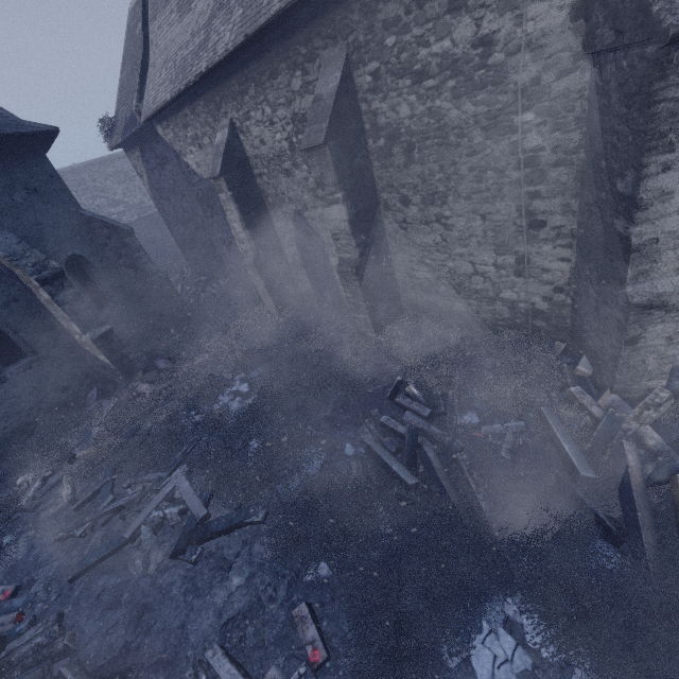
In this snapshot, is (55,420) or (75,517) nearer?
(75,517)

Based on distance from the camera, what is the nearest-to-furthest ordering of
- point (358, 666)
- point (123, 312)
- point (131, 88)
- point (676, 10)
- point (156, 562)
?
point (676, 10), point (358, 666), point (156, 562), point (123, 312), point (131, 88)

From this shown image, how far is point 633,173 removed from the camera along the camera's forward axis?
3.64m

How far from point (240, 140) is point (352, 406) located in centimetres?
782

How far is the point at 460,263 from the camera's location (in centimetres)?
702

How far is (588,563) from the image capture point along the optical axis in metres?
3.71

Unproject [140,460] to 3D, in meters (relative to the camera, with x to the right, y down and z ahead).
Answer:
(-4.29, 2.62, 7.32)

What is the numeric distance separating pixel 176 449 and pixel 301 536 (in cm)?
396

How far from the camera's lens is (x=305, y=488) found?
5371 mm

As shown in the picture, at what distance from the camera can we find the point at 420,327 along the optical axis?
27.2 feet

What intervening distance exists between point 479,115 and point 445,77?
790 mm

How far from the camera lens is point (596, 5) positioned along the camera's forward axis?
12.3 feet

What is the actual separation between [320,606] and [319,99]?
824 cm

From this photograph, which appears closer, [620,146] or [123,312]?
[620,146]

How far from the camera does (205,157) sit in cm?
1095

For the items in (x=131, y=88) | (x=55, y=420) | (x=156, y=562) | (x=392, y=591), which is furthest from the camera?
(x=131, y=88)

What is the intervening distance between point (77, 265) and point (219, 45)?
7.73 meters

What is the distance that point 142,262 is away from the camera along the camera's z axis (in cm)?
1216

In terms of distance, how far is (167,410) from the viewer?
29.5 feet

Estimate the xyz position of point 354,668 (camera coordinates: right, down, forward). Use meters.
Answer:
(0.16, 3.47, 3.58)

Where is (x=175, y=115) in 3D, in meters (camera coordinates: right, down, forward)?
(-5.16, -7.06, 10.69)

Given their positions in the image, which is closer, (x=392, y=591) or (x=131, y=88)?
(x=392, y=591)

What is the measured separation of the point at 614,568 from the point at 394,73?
764cm
